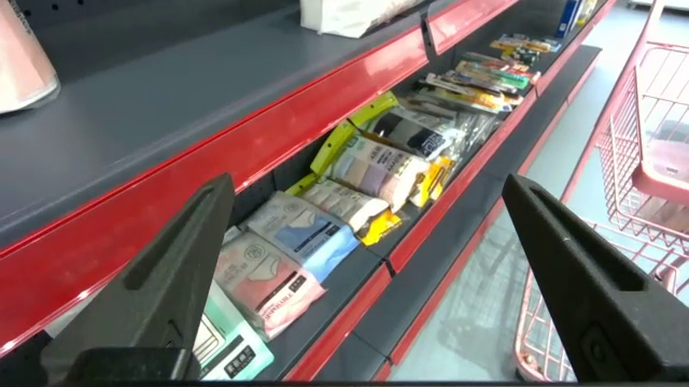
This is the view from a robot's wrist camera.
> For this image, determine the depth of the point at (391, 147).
77.8 centimeters.
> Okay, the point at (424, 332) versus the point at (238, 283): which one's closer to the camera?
The point at (238, 283).
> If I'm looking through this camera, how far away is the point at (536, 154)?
160.3 centimeters.
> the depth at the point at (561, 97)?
186.5 centimeters.
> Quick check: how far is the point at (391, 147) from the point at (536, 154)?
113.3 centimeters.
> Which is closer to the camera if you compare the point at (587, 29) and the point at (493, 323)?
The point at (493, 323).
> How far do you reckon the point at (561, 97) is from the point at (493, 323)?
136.2 centimeters.
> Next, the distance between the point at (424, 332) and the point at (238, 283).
73.0 centimeters.
